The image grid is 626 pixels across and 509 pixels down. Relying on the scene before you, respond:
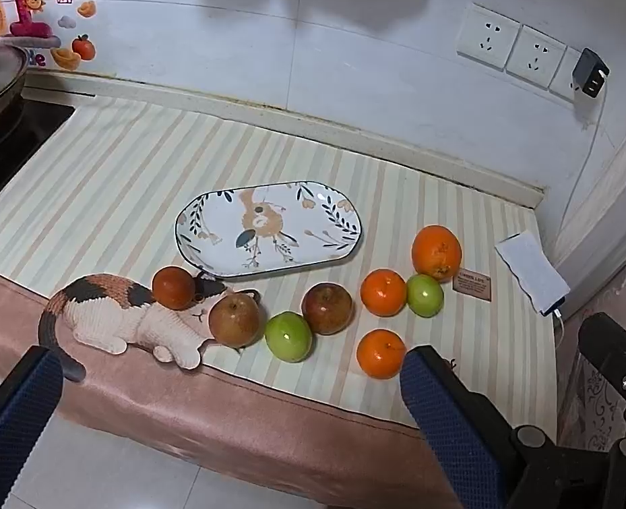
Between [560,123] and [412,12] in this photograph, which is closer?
[412,12]

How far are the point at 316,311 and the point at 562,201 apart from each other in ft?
1.949

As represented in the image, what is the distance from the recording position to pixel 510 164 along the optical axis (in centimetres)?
73.5

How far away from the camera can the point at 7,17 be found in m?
0.618

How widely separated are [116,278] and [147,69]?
44.7 cm

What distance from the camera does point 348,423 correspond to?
47.8 cm

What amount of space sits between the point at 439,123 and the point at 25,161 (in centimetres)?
77.4

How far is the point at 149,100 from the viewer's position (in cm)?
76.3

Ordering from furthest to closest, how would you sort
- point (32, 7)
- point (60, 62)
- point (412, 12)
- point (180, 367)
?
point (60, 62) > point (32, 7) > point (412, 12) > point (180, 367)

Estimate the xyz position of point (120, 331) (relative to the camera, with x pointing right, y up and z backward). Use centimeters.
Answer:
(-24.4, -10.3, -48.7)

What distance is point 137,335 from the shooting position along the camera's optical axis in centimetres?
48.9

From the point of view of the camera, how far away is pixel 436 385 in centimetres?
10.3

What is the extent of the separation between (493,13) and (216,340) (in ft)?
2.029

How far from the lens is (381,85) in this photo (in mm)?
670

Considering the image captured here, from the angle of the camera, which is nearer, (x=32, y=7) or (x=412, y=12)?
(x=412, y=12)

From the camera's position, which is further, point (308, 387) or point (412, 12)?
point (412, 12)

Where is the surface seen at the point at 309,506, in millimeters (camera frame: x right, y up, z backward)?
(25, -745, -1069)

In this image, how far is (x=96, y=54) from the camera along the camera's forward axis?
0.696 metres

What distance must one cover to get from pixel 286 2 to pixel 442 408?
650 millimetres

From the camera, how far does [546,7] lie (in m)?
0.483

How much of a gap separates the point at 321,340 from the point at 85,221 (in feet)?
1.315

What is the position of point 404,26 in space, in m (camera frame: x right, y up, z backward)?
(0.160, 0.351, -0.574)

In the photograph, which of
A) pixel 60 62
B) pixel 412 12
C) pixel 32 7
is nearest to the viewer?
pixel 412 12
